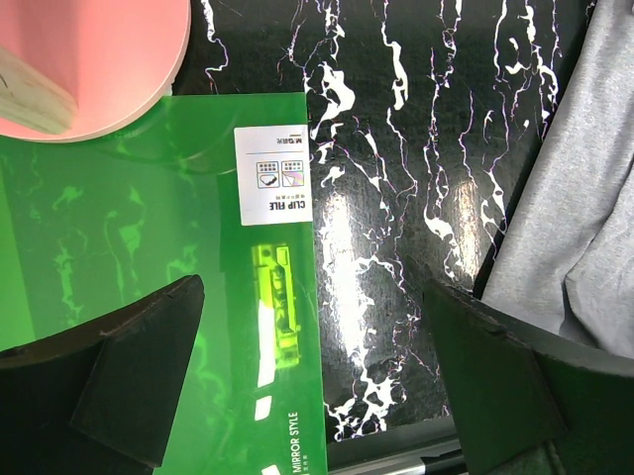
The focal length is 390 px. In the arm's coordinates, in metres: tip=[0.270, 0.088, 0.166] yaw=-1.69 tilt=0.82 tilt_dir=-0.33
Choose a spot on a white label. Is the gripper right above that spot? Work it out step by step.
White label: pixel (271, 153)
Where the gripper would land: (274, 254)
Gap right in the image ≈ -0.003 m
Gap up in the image ≈ 0.073 m
Image right, in the arm's axes = (cos(yaw), sin(yaw)) = (cos(-1.69), sin(-1.69)) = (-0.119, -0.993)
Image up, in the arm's axes = (-sin(yaw), cos(yaw)) = (0.993, -0.119)
Move = gap right × image right + gap up × image up = -0.003 × (-0.119, -0.993) + 0.073 × (0.993, -0.119) = (0.073, -0.006) m
New position = tip + move = (0.270, 0.088) + (0.073, -0.006) = (0.343, 0.082) m
Distance to move = √(0.073² + (-0.006)²) = 0.073 m
Lined up (within 0.02 m)? 0.073 ≥ 0.02, so no
